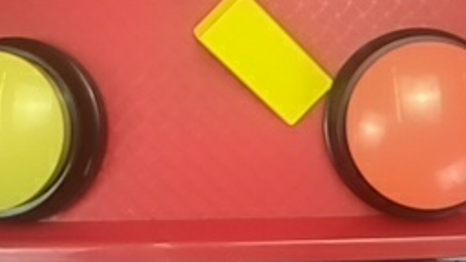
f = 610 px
Q1. Cutting the photo along a vertical line between the orange button near <423, 120> and the yellow wedge, which half, left or right, would the yellow wedge end up in? Return JSON.
A1. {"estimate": "left"}

Q2. Someone told to hand over the right one of the yellow wedge and the orange button near <423, 120>, as seen in this photo, gives the yellow wedge. Was that wrong? Return JSON.
A2. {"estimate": "yes"}

Q3. Which has less clearance from the photo's top edge, the yellow wedge or the orange button near <423, 120>? Return JSON.
A3. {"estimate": "the yellow wedge"}

